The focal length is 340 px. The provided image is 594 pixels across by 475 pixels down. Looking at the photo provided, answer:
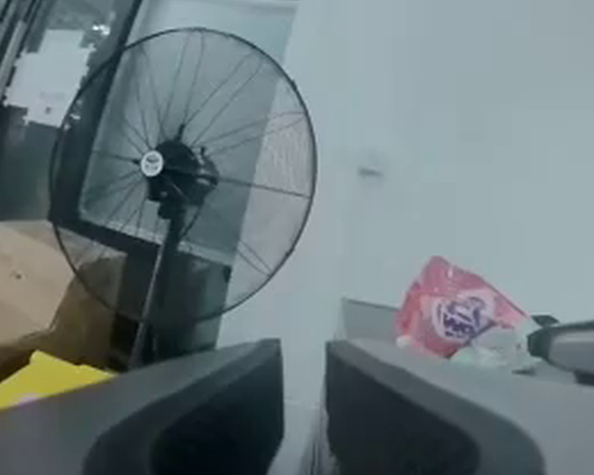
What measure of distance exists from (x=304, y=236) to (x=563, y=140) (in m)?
1.019

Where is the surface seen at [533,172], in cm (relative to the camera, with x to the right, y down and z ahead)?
(84.5, -20.9, 106.5)

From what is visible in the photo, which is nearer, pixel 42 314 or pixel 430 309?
pixel 430 309

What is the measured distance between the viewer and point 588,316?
1086 mm

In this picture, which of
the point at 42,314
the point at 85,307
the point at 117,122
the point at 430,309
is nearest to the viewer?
the point at 430,309

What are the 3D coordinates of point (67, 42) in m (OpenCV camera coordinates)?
(-1.320, -1.054, 1.545)

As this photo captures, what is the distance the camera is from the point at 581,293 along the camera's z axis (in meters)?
1.085

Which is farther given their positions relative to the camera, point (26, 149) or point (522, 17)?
point (26, 149)

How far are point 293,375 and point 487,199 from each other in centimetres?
90.8

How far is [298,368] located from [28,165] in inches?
69.63

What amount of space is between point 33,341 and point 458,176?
1459 mm

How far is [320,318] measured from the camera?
1.173 metres

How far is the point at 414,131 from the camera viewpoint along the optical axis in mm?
1094

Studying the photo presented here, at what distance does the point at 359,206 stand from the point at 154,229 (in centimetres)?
93.8

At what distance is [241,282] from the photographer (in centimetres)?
113.4

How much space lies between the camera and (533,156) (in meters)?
1.059

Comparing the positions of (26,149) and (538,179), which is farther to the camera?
(26,149)

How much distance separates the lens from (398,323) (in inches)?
23.37

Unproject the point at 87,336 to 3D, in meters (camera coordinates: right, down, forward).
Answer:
(-0.779, 0.393, 1.197)

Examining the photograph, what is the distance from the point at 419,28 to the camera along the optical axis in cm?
105.8

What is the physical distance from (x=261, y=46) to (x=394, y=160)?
89.8cm

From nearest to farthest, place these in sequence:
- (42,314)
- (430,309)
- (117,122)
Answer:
(430,309) → (42,314) → (117,122)

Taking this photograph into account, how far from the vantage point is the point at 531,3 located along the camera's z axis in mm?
998
